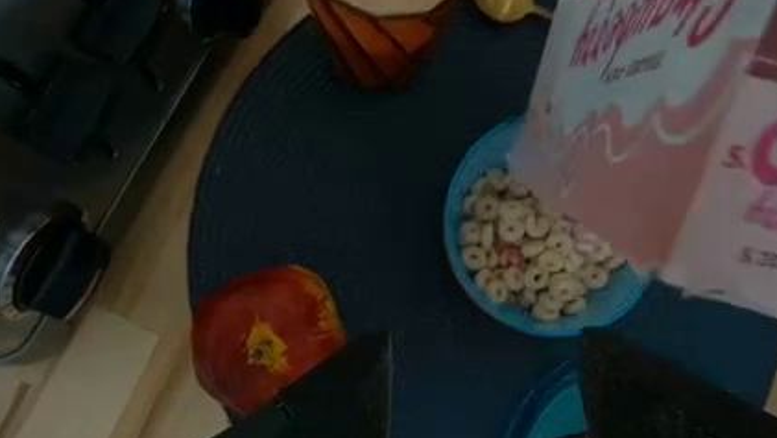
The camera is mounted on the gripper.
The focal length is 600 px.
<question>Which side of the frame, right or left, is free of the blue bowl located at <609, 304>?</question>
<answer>left</answer>
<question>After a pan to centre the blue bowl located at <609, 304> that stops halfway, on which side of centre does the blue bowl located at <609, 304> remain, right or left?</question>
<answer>right</answer>
